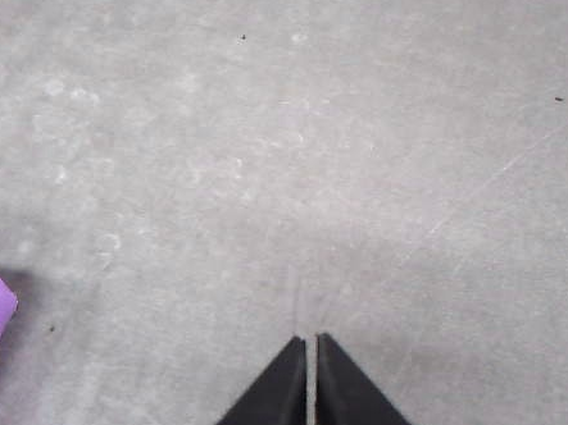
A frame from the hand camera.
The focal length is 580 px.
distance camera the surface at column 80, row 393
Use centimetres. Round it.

~30 cm

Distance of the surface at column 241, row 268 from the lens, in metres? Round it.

~0.33 m

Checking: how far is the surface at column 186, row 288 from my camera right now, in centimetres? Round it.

~33 cm

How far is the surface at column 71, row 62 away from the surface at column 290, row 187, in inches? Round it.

~8 in

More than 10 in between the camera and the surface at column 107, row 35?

Yes

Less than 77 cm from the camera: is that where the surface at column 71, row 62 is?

Yes

